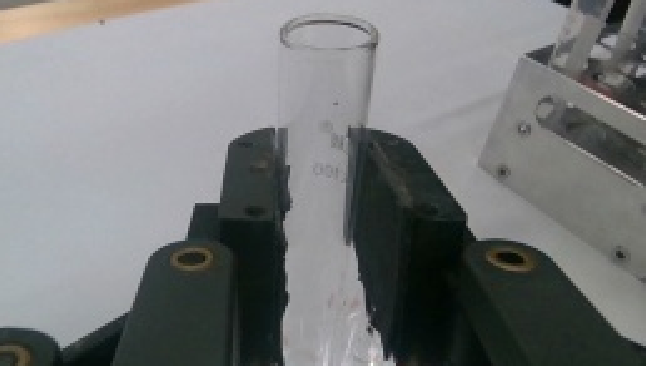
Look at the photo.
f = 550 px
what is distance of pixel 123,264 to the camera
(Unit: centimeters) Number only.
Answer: 24.2
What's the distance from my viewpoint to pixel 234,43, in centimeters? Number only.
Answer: 41.1
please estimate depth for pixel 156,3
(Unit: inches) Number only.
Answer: 19.3
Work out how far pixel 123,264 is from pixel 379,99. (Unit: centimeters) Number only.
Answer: 21.0
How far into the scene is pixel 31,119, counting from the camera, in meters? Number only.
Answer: 0.310
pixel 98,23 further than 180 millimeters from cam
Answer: Yes
